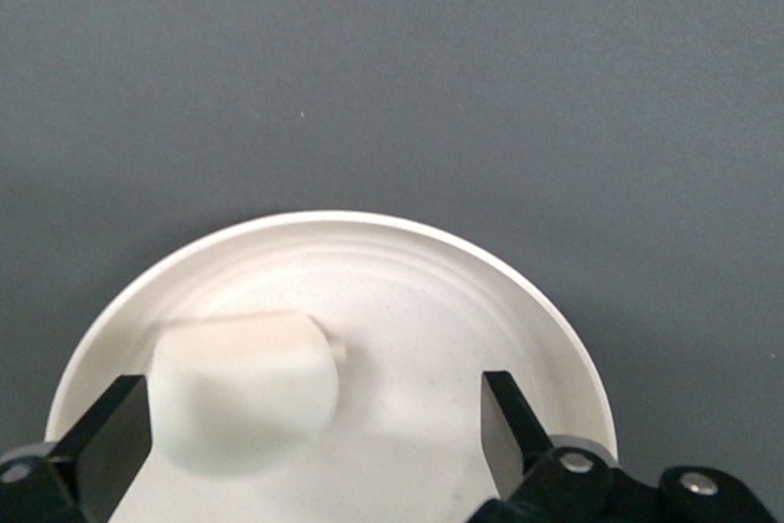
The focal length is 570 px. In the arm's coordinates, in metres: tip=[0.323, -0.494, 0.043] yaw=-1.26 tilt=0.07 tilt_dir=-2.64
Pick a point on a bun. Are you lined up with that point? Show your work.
Bun: at (246, 390)
Going straight down, the gripper lands at: (323, 350)
Error right in the image ~ -0.027 m
Error up in the image ~ -0.012 m
Image right, in the arm's axes = (cos(yaw), sin(yaw)) = (cos(-1.26), sin(-1.26)) = (0.306, -0.952)
Image up, in the arm's axes = (-sin(yaw), cos(yaw)) = (0.952, 0.306)
Move = error right * image right + error up * image up = -0.027 * (0.306, -0.952) + (-0.012) * (0.952, 0.306) = (-0.020, 0.022) m
Goal = tip + move = (0.323, -0.494) + (-0.020, 0.022) = (0.303, -0.472) m
Distance to move = sqrt((-0.020)**2 + 0.022**2) = 0.030 m
Lined up (within 0.02 m)? 0.030 >= 0.02, so no
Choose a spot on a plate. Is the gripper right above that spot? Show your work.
Plate: at (438, 306)
Going straight down, the gripper lands at: (323, 350)
Error right in the image ~ 0.043 m
Error up in the image ~ 0.012 m
Image right, in the arm's axes = (cos(yaw), sin(yaw)) = (cos(-1.26), sin(-1.26)) = (0.306, -0.952)
Image up, in the arm's axes = (-sin(yaw), cos(yaw)) = (0.952, 0.306)
Move = error right * image right + error up * image up = 0.043 * (0.306, -0.952) + 0.012 * (0.952, 0.306) = (0.025, -0.037) m
Goal = tip + move = (0.323, -0.494) + (0.025, -0.037) = (0.348, -0.531) m
Distance to move = sqrt(0.025**2 + (-0.037)**2) = 0.045 m
Lined up (within 0.02 m)? 0.045 >= 0.02, so no
